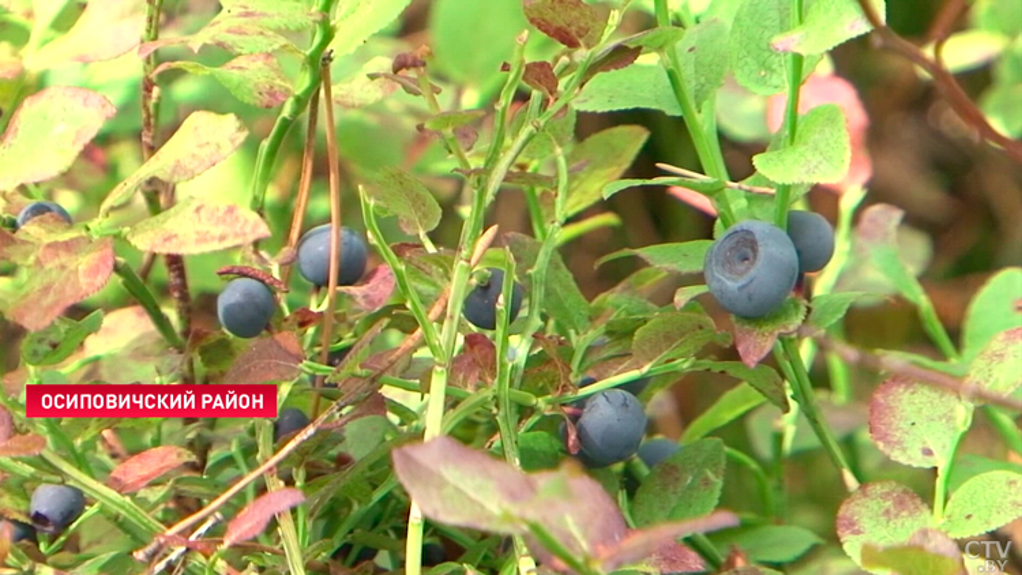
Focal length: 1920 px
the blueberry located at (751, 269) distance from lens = 7 inches
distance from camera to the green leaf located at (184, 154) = 6 inches
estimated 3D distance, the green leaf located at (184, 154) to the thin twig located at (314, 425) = 1 inch
